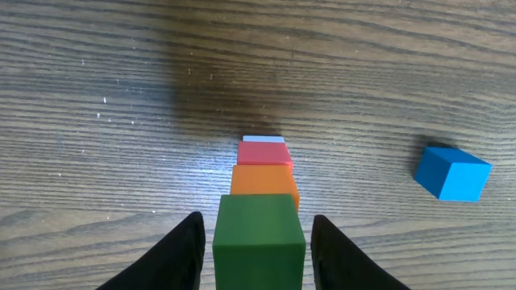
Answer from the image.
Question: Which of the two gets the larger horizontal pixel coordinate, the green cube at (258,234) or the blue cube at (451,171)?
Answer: the blue cube

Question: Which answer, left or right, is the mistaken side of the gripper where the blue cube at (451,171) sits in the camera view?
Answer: left

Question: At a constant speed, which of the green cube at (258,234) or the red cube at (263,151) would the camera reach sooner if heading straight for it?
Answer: the green cube

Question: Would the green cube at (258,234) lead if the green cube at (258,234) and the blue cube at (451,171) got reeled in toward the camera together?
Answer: yes

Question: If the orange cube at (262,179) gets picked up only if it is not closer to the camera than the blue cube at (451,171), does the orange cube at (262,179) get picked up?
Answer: no

